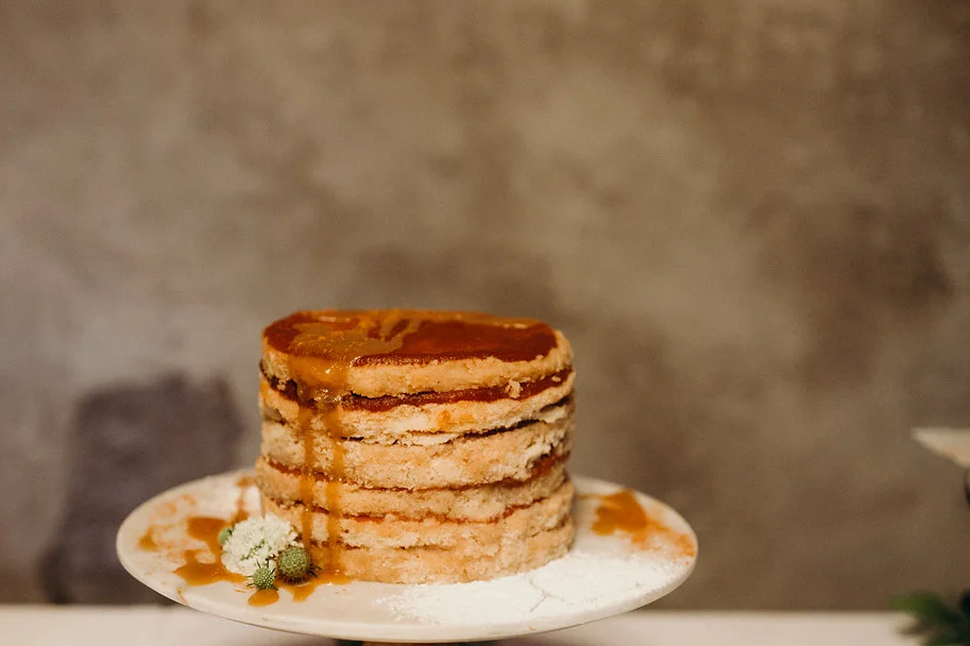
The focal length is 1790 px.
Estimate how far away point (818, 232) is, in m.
1.343
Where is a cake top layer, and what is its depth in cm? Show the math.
Position in the image: (408, 349)
Endpoints: (265, 352), (567, 349)
Span in the image = √((567 - 265)² + (352 - 349)²) = 302 px
True span ≈ 15.2 cm
Depth = focal length × true span / span in the image = 1790 × 15.2 / 302 = 90.1 cm
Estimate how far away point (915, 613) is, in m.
1.180
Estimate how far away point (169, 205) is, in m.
1.304
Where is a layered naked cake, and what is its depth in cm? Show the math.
Position in the image: (418, 443)
Endpoints: (260, 407), (567, 479)
Span in the image = √((567 - 260)² + (479 - 407)²) = 315 px
True span ≈ 15.5 cm
Depth = focal length × true span / span in the image = 1790 × 15.5 / 315 = 88.1 cm
